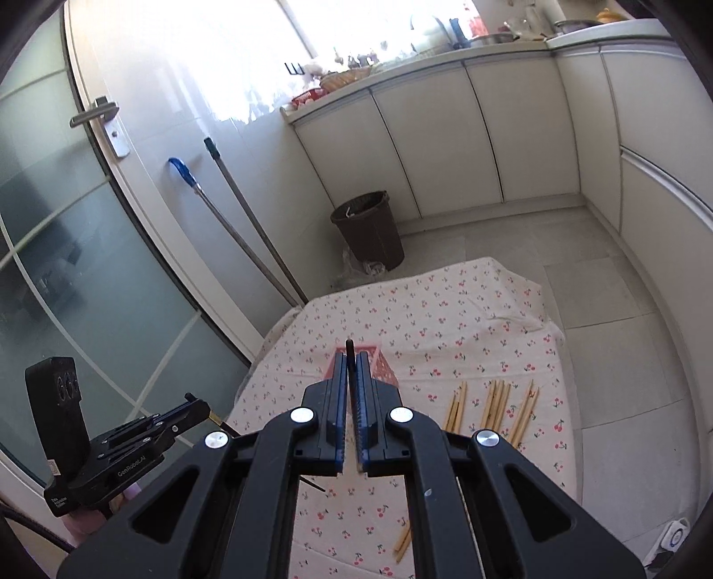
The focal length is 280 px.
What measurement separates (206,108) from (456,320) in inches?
38.00

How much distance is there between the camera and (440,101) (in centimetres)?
84.0

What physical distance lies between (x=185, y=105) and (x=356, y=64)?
1148 millimetres

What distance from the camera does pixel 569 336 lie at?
0.57m

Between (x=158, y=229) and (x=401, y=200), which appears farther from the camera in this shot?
(x=401, y=200)

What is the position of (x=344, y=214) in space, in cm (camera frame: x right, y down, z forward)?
(-3.2, -34.9, 117.7)

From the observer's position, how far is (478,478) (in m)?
0.05

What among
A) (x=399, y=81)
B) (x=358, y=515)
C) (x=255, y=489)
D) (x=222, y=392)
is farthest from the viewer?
(x=399, y=81)

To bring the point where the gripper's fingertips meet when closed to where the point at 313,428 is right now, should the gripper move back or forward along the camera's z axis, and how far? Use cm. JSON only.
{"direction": "back", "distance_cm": 5.8}

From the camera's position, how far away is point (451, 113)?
861mm

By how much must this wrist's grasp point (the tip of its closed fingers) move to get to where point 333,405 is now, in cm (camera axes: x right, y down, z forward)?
(-0.7, -0.1, -4.7)

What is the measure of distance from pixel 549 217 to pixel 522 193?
16.8 centimetres

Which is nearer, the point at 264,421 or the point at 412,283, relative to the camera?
the point at 264,421

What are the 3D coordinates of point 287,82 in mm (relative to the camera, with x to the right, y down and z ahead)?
(-329, -1090, 1074)

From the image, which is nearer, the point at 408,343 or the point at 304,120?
the point at 408,343

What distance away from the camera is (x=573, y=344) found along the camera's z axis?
0.54 m

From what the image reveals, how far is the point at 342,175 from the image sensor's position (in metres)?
1.20

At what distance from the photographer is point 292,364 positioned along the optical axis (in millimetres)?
569

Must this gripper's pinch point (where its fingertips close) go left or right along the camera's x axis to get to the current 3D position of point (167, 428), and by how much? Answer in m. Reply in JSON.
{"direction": "left", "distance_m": 0.140}

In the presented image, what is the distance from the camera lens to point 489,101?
76.9 cm

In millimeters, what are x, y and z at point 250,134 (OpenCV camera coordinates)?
(-380, -599, 854)

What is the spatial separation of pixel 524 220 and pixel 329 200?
93.6 centimetres

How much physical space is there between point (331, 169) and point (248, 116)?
47.2 cm

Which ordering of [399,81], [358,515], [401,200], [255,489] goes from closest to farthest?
[255,489] < [358,515] < [399,81] < [401,200]

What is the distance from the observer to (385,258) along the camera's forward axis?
1122 millimetres

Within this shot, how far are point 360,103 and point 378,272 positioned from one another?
72.2 centimetres

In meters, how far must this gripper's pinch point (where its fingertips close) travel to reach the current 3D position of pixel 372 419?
0.06
